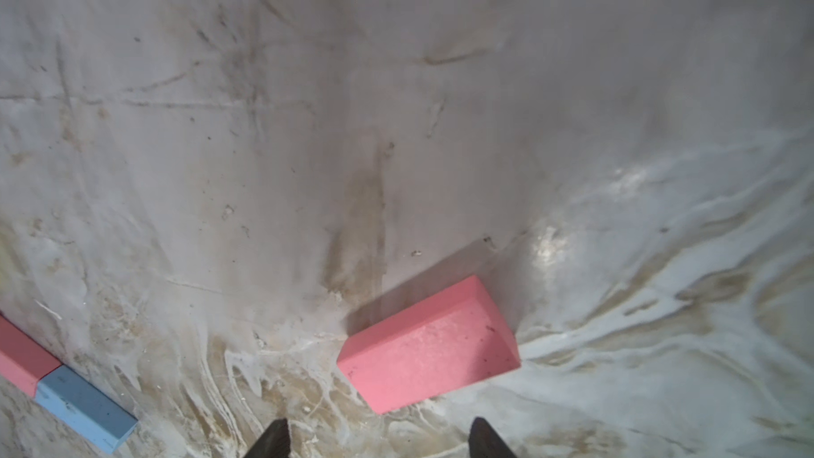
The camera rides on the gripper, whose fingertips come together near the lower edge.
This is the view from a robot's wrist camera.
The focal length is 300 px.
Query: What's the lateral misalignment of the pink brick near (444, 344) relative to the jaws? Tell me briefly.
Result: Just about 2.0 cm right.
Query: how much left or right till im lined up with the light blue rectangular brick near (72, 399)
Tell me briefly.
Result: Probably 20.2 cm left.
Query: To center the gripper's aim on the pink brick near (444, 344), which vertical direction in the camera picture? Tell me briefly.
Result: Looks like up.
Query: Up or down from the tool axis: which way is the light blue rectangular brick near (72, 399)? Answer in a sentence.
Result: You'd move down.
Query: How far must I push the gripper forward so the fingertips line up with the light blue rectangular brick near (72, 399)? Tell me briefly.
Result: 7.4 cm.
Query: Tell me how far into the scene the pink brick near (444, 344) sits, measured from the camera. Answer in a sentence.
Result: I'd say 9.8 cm.
